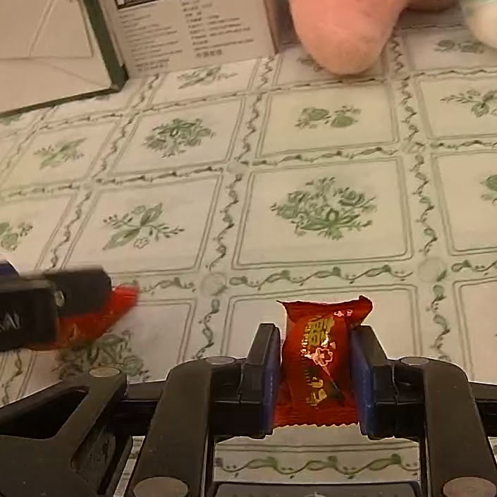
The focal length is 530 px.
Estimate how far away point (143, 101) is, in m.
0.40
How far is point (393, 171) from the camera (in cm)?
28.6
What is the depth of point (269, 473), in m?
0.18
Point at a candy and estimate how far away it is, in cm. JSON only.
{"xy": [318, 370], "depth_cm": 13.1}
